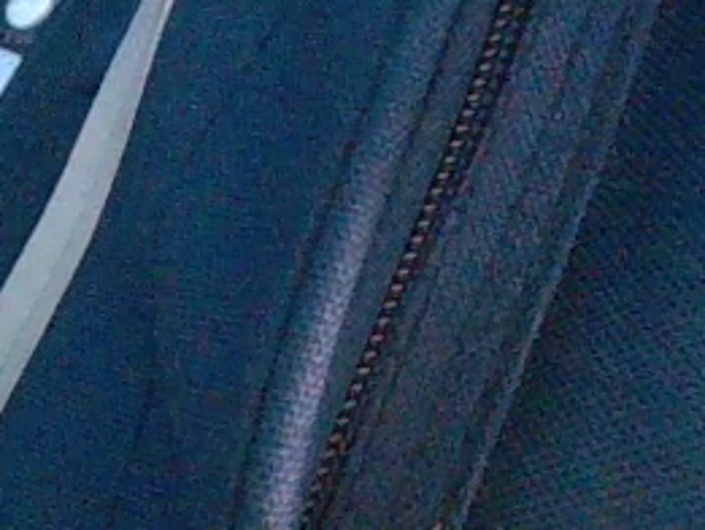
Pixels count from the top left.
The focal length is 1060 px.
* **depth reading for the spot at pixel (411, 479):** 9.8 centimeters.
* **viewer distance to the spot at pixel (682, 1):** 11.6 centimeters.
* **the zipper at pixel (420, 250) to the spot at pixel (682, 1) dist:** 4.2 centimeters.
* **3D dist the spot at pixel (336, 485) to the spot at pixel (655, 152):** 4.7 centimeters.
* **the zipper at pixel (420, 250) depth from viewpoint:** 10.1 centimeters.
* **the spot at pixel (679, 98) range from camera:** 11.2 centimeters.
